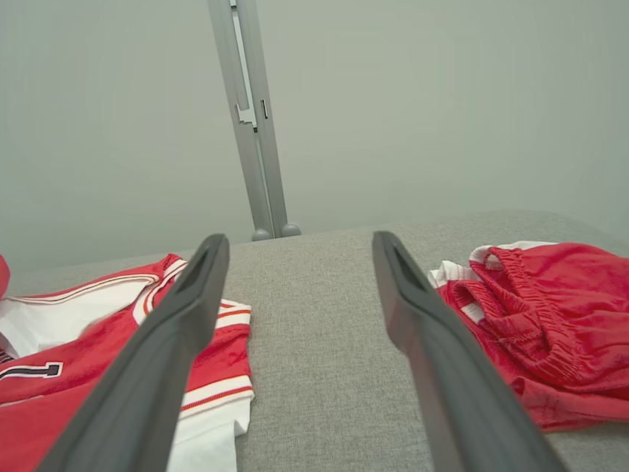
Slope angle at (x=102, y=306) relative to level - 3 degrees
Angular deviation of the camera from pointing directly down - 63 degrees
